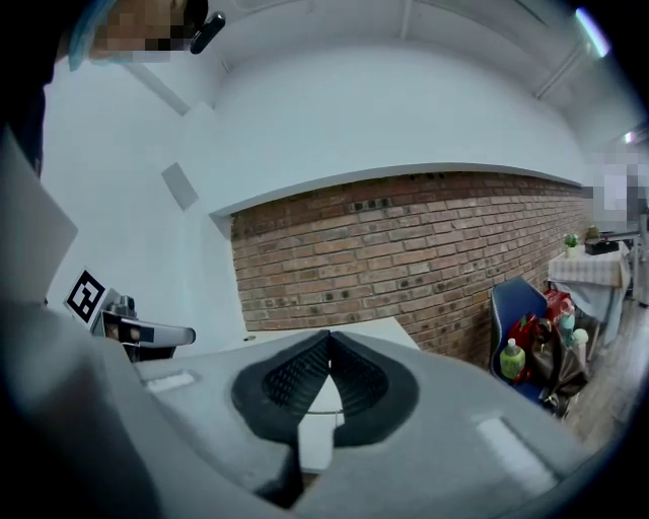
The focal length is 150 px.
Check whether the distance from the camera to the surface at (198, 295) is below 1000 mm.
Yep
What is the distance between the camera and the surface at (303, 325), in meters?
Close to 0.737 m.
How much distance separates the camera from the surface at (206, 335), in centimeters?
Estimated at 54.6 cm.
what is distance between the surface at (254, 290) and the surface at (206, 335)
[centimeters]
Just about 32.7 cm.
